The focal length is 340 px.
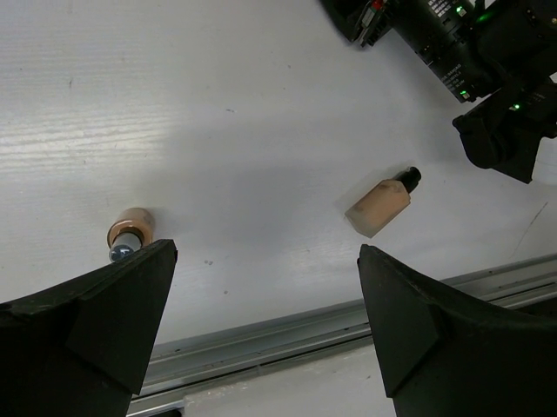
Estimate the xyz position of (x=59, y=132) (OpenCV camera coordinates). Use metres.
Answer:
(-0.197, -0.071, 0.304)

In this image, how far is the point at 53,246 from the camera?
0.319 metres

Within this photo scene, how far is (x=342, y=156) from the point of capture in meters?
0.388

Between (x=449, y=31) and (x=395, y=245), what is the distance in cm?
24.4

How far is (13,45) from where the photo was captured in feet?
0.929

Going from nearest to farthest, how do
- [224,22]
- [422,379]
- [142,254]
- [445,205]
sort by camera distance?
1. [422,379]
2. [142,254]
3. [224,22]
4. [445,205]

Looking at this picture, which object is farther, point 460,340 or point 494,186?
point 494,186

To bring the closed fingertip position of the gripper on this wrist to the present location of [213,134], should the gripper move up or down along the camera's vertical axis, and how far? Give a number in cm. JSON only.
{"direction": "up", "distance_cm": 9.5}

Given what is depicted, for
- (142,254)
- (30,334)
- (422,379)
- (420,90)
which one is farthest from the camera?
(420,90)

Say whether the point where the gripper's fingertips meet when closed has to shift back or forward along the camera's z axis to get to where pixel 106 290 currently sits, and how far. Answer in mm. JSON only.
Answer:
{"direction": "back", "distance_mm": 58}

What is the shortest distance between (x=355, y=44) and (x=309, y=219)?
0.197 metres

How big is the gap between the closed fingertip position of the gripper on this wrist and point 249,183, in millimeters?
220

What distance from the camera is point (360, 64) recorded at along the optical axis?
37.4cm

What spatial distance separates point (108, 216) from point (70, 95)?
4.49 inches

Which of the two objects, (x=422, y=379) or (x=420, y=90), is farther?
(x=420, y=90)

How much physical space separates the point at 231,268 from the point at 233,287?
0.075 ft

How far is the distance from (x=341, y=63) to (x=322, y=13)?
0.054 meters

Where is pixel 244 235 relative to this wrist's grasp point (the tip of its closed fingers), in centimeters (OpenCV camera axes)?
(-3.0, 1.0, 22.3)

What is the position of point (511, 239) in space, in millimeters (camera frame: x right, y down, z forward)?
(336, 40, 489)

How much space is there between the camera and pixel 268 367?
41.5 centimetres

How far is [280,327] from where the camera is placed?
0.409m

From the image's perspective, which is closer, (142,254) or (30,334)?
(30,334)

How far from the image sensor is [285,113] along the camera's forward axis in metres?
0.360

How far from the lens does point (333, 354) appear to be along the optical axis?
0.433 metres

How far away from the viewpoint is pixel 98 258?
33.3 centimetres

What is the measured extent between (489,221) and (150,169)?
442 mm

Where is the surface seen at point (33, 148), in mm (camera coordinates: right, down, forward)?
(-218, -56, 301)
